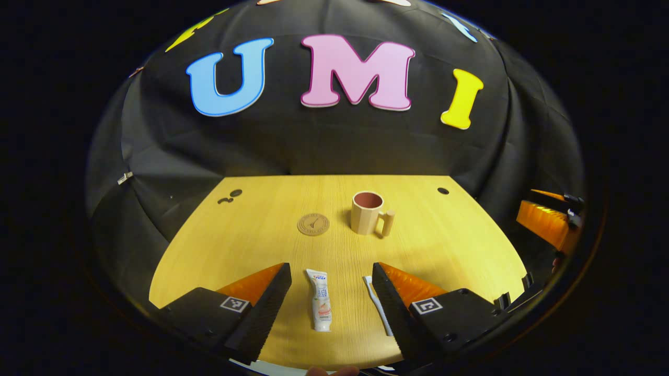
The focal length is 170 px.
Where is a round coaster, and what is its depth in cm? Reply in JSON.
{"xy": [313, 224], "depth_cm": 44.8}
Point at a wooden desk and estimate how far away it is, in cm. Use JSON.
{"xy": [460, 245], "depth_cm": 34.9}
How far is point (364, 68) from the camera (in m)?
0.366
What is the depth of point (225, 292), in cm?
7.6
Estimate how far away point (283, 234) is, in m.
0.415
